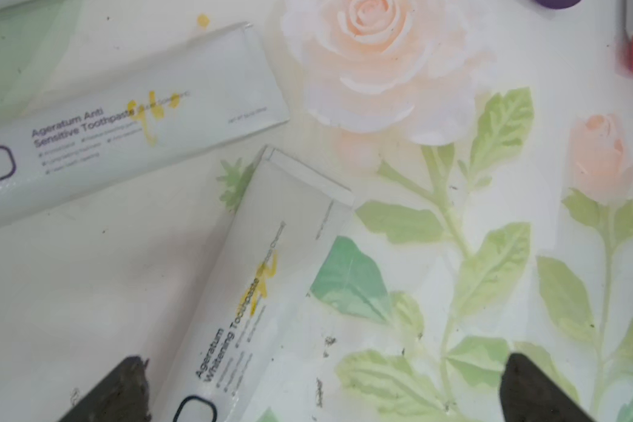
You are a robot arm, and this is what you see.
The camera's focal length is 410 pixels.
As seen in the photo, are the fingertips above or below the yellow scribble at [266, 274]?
The fingertips appear below the yellow scribble at [266, 274] in the photo.
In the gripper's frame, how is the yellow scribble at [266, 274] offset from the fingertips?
It's 0.029 m to the left, 0.032 m down and 0.070 m forward in the gripper's frame.
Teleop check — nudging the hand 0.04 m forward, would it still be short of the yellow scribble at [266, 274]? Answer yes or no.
yes
